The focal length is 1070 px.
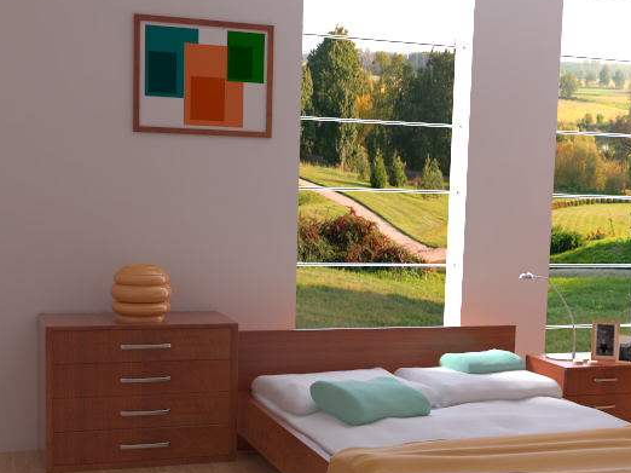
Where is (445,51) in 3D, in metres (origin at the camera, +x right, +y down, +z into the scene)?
(0.91, -1.29, 7.56)

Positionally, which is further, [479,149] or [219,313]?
[479,149]

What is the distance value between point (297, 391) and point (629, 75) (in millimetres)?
4362

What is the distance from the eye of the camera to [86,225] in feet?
16.0

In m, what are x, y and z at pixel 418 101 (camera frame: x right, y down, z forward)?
(0.72, -0.94, 7.54)

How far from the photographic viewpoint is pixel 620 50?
7.63m

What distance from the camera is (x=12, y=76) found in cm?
473

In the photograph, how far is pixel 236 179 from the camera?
5070 mm

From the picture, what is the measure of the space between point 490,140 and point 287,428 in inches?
81.3

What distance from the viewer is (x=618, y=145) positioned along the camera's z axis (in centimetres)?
766

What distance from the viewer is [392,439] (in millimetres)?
3905

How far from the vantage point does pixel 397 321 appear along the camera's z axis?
7.61 meters

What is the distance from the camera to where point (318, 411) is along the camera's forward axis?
171 inches

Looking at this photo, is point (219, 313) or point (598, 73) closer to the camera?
point (219, 313)

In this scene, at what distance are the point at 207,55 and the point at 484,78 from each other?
1421 mm

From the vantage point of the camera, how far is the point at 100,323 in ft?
15.0

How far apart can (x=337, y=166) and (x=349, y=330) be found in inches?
102

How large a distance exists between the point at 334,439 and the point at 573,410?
118 centimetres

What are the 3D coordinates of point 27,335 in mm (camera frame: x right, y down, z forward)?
(-1280, 443, 4809)

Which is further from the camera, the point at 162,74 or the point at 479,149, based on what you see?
the point at 479,149

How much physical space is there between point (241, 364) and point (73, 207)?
1024mm

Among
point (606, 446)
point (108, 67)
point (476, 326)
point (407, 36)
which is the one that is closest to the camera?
point (606, 446)

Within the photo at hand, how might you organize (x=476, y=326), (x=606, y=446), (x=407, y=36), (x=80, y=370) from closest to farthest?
(x=606, y=446) < (x=80, y=370) < (x=476, y=326) < (x=407, y=36)
